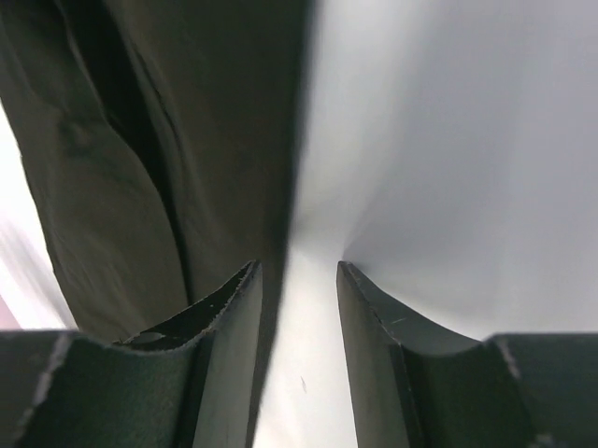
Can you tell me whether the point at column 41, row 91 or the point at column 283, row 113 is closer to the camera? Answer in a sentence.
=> For the point at column 41, row 91 versus the point at column 283, row 113, closer to the camera is the point at column 283, row 113.
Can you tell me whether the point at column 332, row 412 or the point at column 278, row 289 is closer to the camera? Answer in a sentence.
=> For the point at column 332, row 412 versus the point at column 278, row 289, closer to the camera is the point at column 278, row 289.
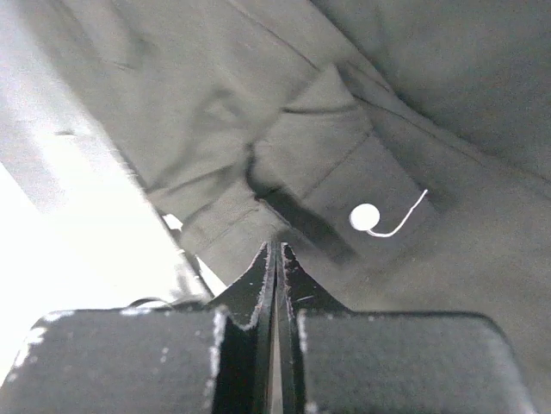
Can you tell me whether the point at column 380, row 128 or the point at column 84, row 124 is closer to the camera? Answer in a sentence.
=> For the point at column 380, row 128 versus the point at column 84, row 124, closer to the camera is the point at column 380, row 128.
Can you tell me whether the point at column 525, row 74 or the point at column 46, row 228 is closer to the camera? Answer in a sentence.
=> For the point at column 525, row 74 versus the point at column 46, row 228, closer to the camera is the point at column 525, row 74.
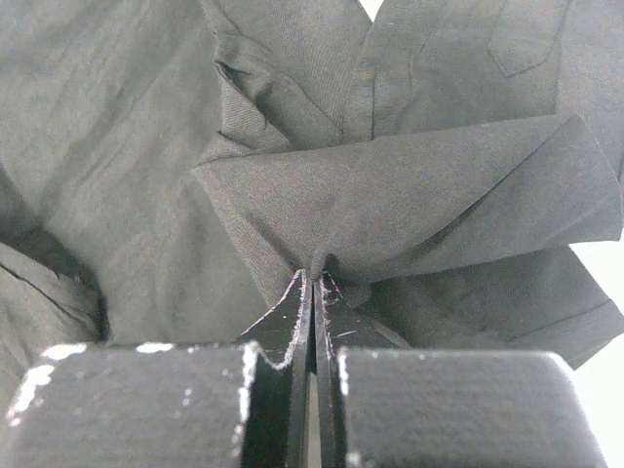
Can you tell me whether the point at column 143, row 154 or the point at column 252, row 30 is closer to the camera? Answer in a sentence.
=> For the point at column 143, row 154 versus the point at column 252, row 30, closer to the camera is the point at column 252, row 30.
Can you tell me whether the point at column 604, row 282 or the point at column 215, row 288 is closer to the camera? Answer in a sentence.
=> For the point at column 604, row 282 versus the point at column 215, row 288, closer to the camera is the point at column 604, row 282.
